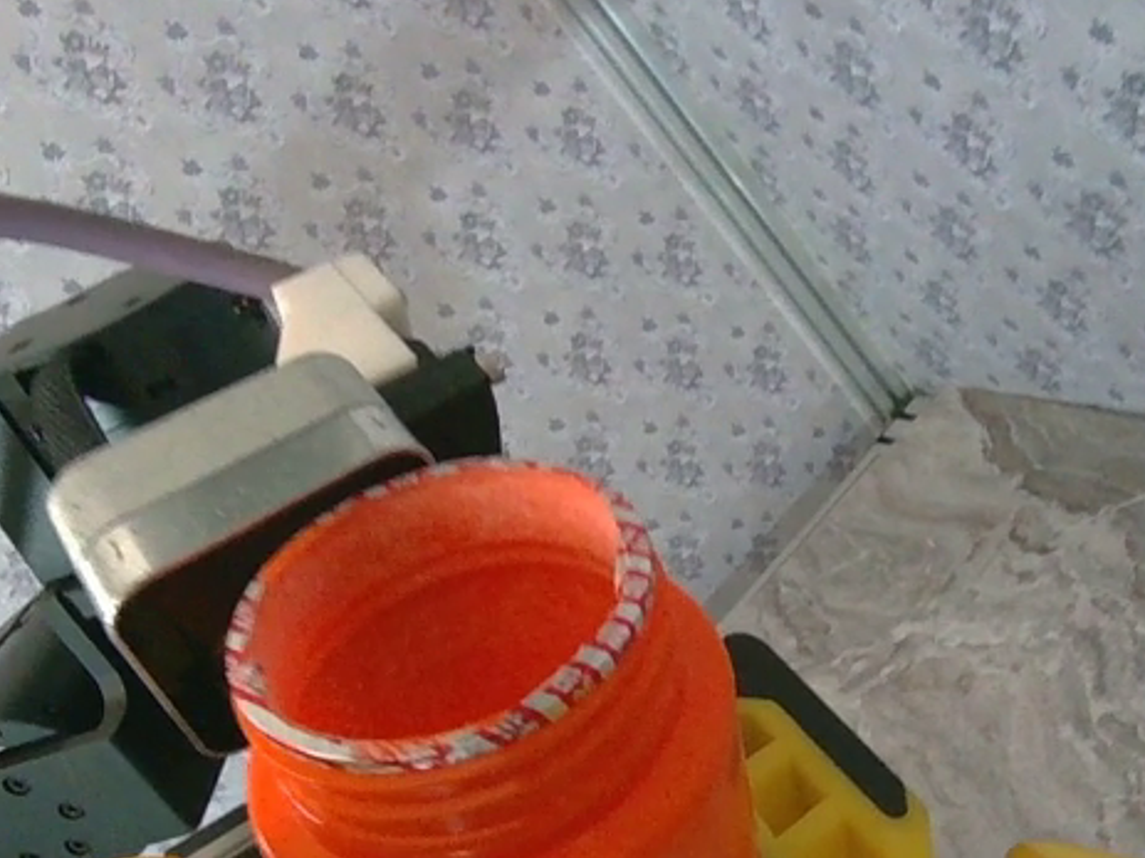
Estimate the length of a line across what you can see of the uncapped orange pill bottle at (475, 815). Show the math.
Real size: about 4.1 cm
Opposite edges: (264, 850), (745, 771)
Apparent size = sqrt((745 - 264)^2 + (850 - 771)^2) = 487 px
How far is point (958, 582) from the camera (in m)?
0.670
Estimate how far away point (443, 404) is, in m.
0.132
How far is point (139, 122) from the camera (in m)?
0.652
